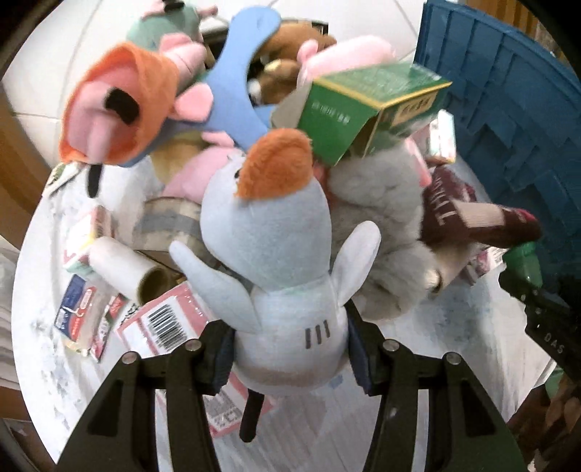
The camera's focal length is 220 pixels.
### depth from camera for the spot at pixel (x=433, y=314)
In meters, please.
About 0.198 m

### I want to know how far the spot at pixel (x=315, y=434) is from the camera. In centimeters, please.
About 15.1 cm

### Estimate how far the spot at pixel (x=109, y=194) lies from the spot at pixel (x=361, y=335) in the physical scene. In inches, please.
About 14.0 in

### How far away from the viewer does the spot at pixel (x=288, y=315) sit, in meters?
About 0.078 m

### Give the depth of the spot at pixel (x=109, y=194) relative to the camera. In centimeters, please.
About 24.4 cm

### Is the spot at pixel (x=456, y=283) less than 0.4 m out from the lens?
Yes

